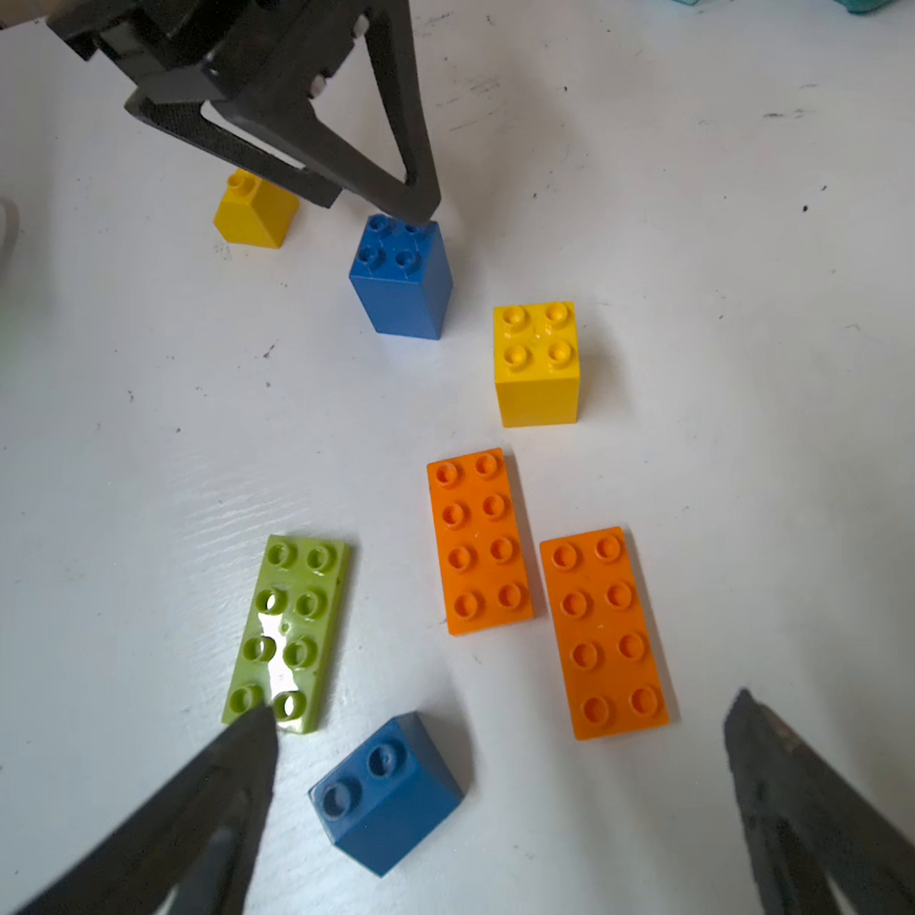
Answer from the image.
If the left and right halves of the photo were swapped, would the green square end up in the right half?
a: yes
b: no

a: yes

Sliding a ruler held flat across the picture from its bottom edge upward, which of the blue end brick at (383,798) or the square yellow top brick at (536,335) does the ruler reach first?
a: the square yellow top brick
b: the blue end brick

b: the blue end brick

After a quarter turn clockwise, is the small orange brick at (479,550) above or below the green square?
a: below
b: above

a: below

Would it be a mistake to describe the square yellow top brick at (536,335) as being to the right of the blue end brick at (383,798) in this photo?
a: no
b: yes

a: no

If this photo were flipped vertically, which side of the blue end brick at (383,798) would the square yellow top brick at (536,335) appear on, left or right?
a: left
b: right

b: right

